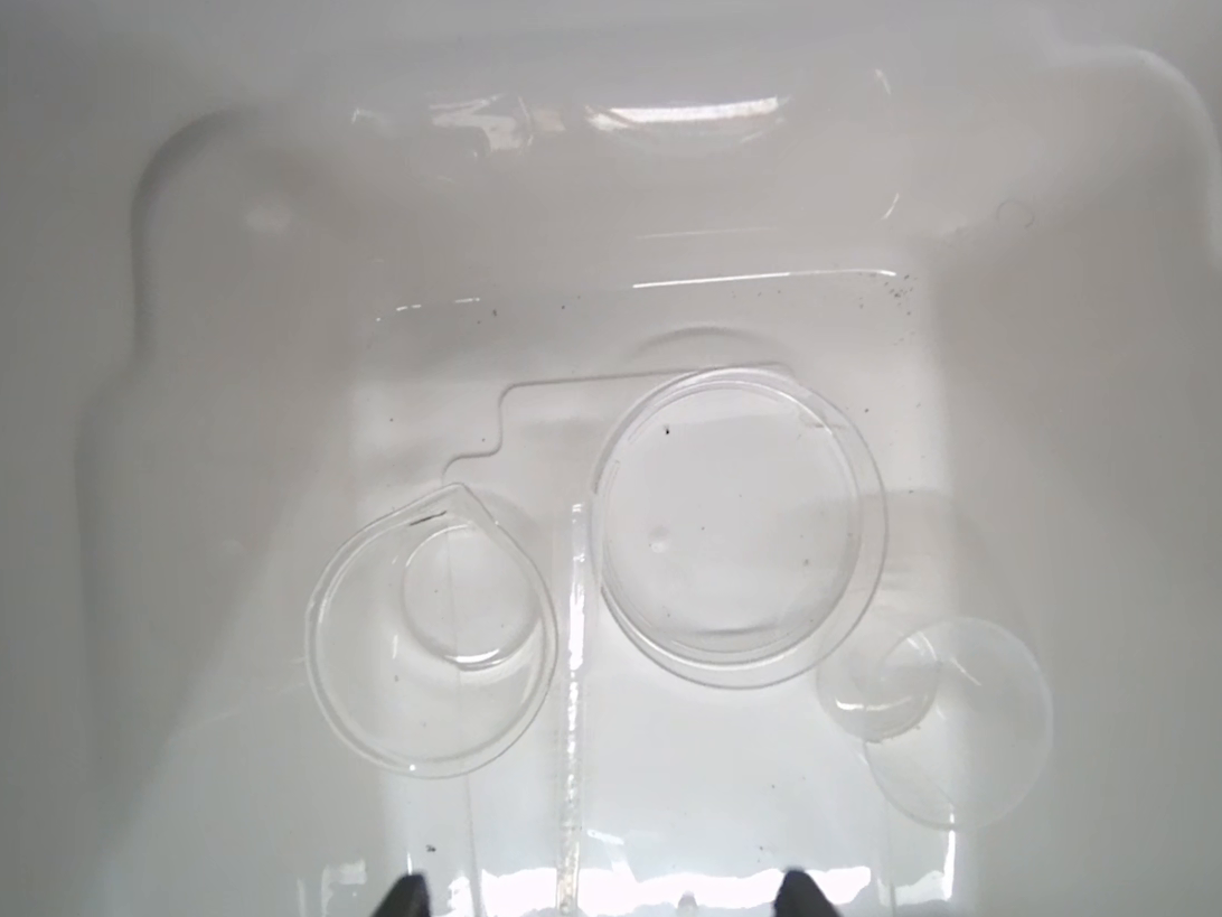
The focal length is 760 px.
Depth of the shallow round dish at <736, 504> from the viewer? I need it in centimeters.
24.6 cm
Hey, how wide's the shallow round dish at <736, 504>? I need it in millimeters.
96 mm
